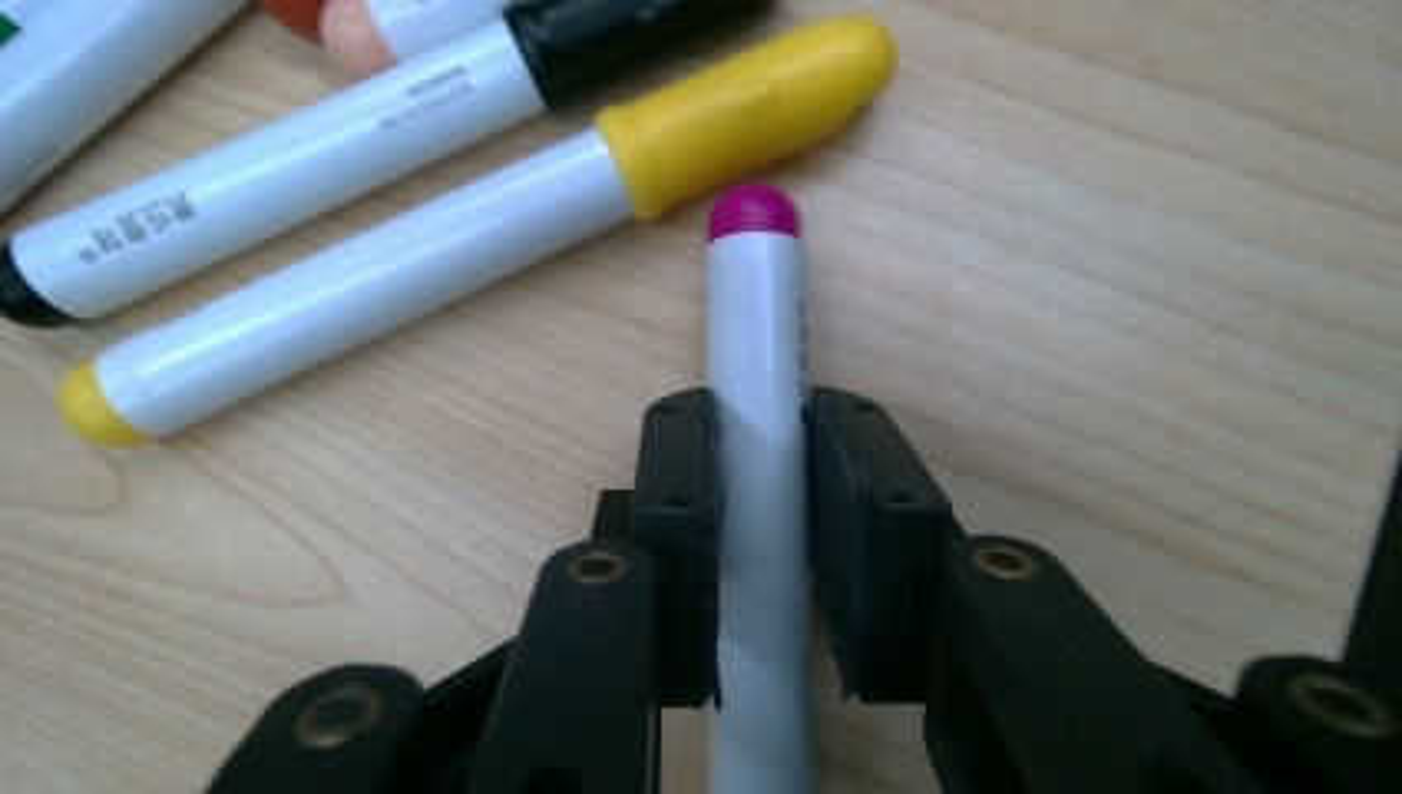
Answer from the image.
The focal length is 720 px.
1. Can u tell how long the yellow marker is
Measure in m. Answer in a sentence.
My estimate is 0.136 m.
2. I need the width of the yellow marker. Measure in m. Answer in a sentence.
It measures about 0.014 m.
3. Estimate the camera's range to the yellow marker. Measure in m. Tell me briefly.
About 0.108 m from the camera.
